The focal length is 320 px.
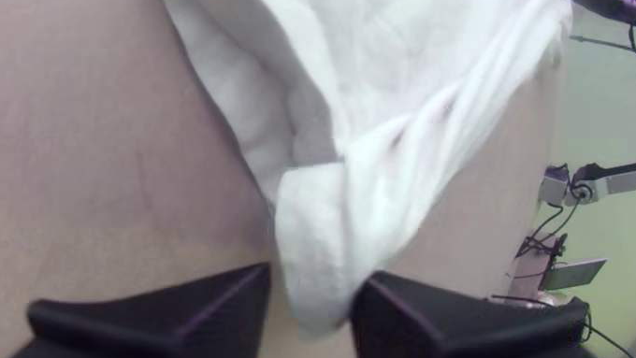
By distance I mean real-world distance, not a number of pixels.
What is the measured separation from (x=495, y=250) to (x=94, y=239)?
439 millimetres

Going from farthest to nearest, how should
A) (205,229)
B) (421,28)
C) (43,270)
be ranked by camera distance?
(421,28) → (205,229) → (43,270)

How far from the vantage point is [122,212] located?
85mm

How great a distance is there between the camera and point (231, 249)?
11.4cm

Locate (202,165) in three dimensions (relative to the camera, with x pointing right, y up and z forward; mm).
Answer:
(-37, 4, 100)

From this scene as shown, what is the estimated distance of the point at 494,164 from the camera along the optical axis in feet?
0.951

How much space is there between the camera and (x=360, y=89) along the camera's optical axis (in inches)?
4.74

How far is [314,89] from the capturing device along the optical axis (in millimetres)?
89

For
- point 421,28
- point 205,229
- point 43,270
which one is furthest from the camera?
point 421,28

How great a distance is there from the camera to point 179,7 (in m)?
0.080

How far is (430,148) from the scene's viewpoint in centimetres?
11.2

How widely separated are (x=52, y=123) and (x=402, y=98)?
132 millimetres

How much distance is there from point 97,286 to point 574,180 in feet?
2.389

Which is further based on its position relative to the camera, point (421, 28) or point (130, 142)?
point (421, 28)

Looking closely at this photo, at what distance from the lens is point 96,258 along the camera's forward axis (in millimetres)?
81

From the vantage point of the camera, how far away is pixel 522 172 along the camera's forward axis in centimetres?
39.4

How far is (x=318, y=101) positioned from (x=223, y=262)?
6.7 centimetres

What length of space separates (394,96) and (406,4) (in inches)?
1.81

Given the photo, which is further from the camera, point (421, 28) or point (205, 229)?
point (421, 28)

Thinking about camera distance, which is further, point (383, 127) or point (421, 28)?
point (421, 28)

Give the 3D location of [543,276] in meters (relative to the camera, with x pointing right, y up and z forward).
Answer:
(0.805, -0.336, 0.902)

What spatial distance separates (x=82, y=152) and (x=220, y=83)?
4.8 cm

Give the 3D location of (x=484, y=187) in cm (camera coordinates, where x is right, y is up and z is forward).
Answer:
(15.9, -0.7, 28.1)
